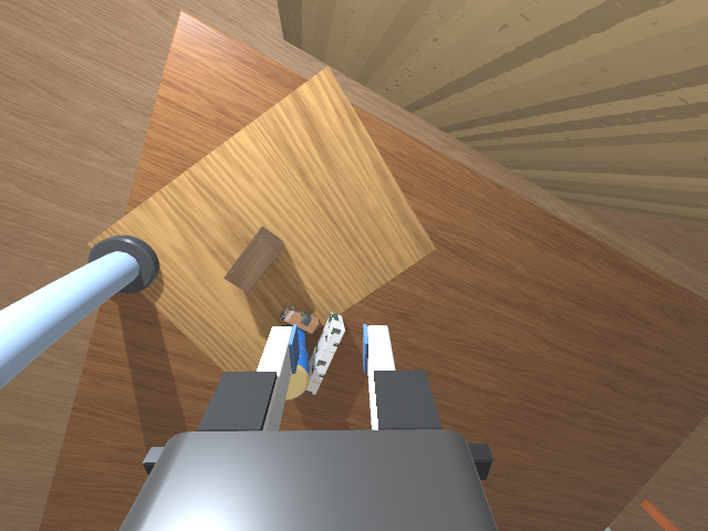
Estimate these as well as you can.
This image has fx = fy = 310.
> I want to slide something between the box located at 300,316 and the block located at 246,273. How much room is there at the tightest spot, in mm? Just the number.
70
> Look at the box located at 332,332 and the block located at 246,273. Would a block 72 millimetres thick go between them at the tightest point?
Yes.
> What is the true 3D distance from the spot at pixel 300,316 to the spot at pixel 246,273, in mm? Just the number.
129
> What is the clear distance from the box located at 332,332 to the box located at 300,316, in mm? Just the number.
17
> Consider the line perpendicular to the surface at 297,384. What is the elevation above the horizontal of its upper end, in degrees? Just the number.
90
